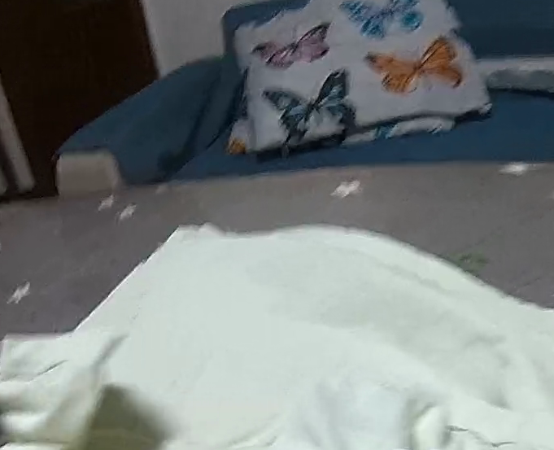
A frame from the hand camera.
Prompt: If I drew a straight line from the surface at (x=255, y=169) to the butterfly cushion at (x=365, y=58), how long would it be?
Response: Roughly 1.3 ft.

Prompt: If I drew a straight line from the surface at (x=47, y=42) to the surface at (x=280, y=242), how long would it be?
Response: Roughly 8.3 ft.

Prompt: If I drew a straight line from the surface at (x=470, y=238) to the surface at (x=245, y=41), how long would it be?
Response: Roughly 4.9 ft.

Prompt: If I drew a straight line from the surface at (x=131, y=126) to the surface at (x=158, y=328), how long would it be?
Response: Roughly 4.1 ft.

Prompt: Where along the depth axis is the butterfly cushion at (x=365, y=58), counting from the camera?
Response: Roughly 5.0 ft.

Prompt: What depth does the camera see the surface at (x=470, y=238) at?
Response: Roughly 1.3 ft.

